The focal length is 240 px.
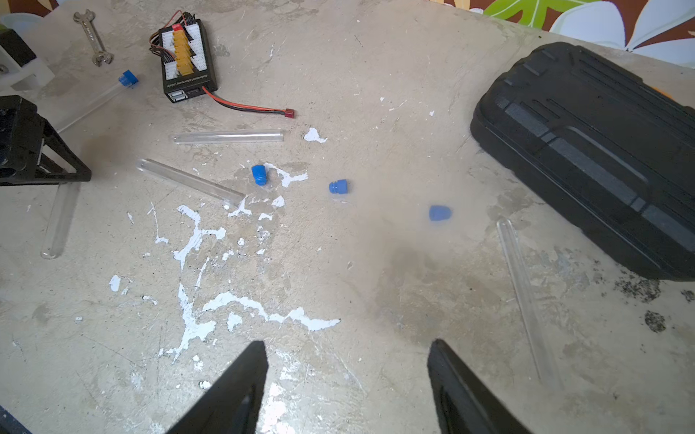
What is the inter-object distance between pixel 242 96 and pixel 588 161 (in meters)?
0.413

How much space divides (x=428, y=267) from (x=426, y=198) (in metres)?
0.076

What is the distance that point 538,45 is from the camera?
0.376 m

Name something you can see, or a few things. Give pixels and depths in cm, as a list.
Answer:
- stoppers (259, 174): 29.3 cm
- wrench (92, 37): 40.3 cm
- case (587, 150): 22.7 cm
- bench (376, 282): 25.6 cm

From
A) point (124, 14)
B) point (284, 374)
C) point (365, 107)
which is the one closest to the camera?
point (284, 374)

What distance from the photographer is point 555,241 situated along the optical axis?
266 mm

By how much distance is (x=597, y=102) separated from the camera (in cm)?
24.6

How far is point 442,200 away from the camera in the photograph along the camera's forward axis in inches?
11.30

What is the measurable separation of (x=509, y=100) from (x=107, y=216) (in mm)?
473

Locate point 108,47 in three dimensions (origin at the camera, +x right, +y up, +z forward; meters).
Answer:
(-0.391, 0.259, 0.399)

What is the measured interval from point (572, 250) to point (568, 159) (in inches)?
3.74

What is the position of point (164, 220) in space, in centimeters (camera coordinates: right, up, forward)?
(-21.5, -0.4, 28.8)

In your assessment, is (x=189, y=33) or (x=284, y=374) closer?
(x=284, y=374)

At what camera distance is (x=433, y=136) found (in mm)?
319

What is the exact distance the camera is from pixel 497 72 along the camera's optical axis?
35.8cm

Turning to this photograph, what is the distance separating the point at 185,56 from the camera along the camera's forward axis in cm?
35.3

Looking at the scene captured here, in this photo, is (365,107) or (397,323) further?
(365,107)

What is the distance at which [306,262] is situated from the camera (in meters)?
0.266
